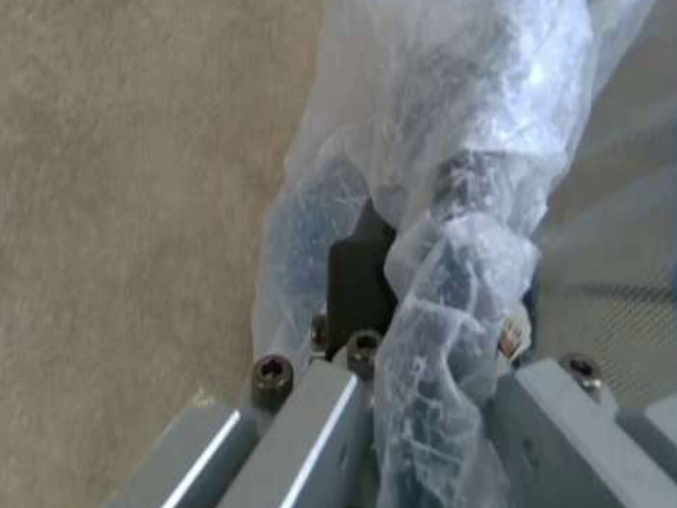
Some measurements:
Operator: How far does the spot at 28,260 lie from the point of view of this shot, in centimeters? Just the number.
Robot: 34.4
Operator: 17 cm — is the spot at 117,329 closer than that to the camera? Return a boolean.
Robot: false
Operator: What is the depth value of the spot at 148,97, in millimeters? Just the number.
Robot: 381
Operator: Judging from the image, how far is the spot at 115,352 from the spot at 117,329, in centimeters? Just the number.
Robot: 1.3
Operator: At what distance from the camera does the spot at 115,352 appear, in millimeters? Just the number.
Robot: 357
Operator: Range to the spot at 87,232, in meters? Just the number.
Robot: 0.358
